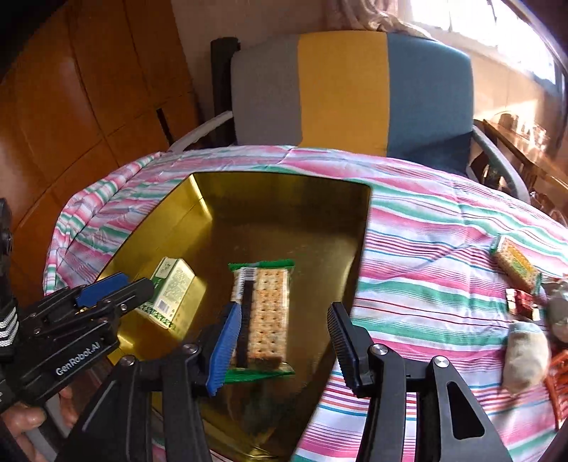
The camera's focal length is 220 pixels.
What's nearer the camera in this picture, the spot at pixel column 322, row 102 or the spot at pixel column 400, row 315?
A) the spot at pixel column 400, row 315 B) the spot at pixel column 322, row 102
A
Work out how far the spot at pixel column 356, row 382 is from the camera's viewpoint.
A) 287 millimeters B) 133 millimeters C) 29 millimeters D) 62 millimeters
D
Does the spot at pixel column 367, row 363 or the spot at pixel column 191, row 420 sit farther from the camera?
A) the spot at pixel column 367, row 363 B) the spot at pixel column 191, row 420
A
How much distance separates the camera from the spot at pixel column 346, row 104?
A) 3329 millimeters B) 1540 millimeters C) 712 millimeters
C
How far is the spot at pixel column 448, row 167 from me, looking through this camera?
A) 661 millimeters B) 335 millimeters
A
